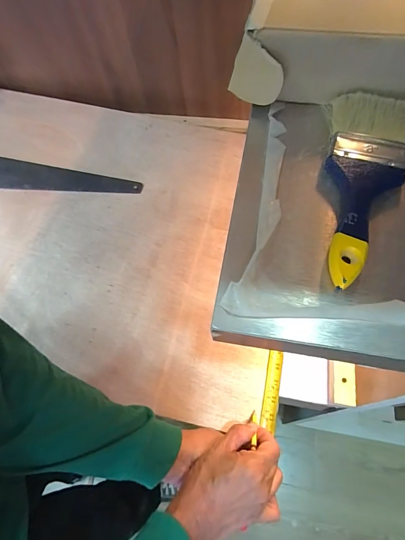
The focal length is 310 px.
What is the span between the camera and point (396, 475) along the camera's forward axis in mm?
995

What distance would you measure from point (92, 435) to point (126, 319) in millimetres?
209

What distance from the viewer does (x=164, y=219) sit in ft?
2.053

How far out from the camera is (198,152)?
2.269 feet

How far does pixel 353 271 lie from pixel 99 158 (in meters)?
0.616

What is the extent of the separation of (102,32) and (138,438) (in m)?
0.803

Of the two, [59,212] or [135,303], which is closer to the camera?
[135,303]

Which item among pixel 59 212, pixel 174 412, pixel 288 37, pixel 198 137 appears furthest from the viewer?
pixel 198 137

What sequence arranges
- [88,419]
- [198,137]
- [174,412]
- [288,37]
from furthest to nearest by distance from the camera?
[198,137] > [174,412] > [88,419] > [288,37]

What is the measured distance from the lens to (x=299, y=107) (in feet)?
1.153

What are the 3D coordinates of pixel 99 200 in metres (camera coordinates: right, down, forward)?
(-0.212, -0.144, 0.643)

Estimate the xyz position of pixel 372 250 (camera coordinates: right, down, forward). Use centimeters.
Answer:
(14.4, -1.7, 25.7)

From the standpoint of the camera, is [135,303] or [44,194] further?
[44,194]

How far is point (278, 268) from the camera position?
25.9 centimetres

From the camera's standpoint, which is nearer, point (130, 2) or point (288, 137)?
point (288, 137)

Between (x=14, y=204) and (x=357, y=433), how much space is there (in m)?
1.166

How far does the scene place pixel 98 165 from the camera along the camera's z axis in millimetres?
676

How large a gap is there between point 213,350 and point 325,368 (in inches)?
7.06

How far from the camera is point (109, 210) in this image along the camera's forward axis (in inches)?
24.93

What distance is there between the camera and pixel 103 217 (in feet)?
2.057

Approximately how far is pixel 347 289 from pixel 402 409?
970 millimetres

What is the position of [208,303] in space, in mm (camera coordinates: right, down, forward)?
(10, 56, 546)

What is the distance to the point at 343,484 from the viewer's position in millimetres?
1012
